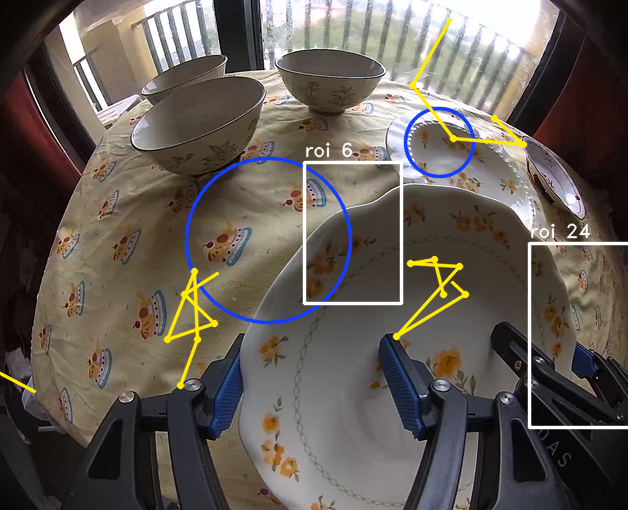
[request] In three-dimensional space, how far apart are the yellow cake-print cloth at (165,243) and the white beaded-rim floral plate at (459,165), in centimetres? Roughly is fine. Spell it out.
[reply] Thirty-one centimetres.
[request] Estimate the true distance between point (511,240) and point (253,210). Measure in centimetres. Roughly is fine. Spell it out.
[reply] Nineteen centimetres.
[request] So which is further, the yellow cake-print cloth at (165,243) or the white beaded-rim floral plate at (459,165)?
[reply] The white beaded-rim floral plate.
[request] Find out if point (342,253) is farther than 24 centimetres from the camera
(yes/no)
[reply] No.
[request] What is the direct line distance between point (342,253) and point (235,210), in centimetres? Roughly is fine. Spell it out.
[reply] Twelve centimetres.
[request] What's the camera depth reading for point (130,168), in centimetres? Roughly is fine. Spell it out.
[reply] Twenty-one centimetres.
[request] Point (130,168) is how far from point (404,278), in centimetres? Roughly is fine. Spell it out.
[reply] Thirty-two centimetres.
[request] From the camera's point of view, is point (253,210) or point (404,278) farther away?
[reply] Point (253,210).
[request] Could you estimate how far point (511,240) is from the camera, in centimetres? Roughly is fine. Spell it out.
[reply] Eleven centimetres.
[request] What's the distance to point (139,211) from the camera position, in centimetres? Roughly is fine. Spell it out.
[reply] Nineteen centimetres.
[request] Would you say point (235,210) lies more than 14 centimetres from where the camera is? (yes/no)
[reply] Yes.
